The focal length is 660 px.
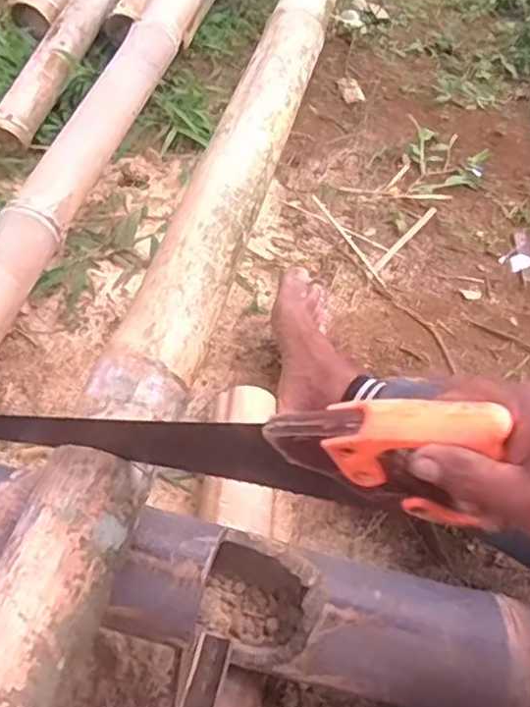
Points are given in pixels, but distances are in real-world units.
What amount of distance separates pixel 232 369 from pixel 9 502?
1.151 feet

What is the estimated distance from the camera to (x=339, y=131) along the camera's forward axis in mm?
1148

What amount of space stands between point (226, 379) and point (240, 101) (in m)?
0.339

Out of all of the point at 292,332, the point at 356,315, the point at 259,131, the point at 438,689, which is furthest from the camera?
the point at 356,315

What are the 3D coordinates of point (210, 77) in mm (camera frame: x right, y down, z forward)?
(-105, -540, 1244)

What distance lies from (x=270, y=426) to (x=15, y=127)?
0.864 m

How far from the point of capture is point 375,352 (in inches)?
34.03

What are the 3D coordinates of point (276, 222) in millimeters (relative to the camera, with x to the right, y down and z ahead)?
(19, -207, 1010)

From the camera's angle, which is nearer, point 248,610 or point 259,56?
point 248,610

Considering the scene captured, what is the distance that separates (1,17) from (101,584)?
1.208 m

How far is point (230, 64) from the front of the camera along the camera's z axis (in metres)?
1.262

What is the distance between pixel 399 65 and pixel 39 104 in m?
0.712

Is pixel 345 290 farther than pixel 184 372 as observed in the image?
Yes

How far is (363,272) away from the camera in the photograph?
944mm

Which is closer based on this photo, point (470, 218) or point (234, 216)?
point (234, 216)

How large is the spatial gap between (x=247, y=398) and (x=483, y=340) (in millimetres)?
345

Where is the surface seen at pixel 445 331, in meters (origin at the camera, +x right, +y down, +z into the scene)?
(0.247, -0.032, 0.881)

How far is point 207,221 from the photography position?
24.62 inches

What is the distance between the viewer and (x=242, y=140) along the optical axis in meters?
0.698

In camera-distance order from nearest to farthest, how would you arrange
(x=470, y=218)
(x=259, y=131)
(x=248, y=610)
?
(x=248, y=610), (x=259, y=131), (x=470, y=218)

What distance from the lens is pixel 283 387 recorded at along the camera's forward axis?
769 millimetres

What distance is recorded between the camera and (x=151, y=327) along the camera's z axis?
559mm

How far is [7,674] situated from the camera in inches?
16.60
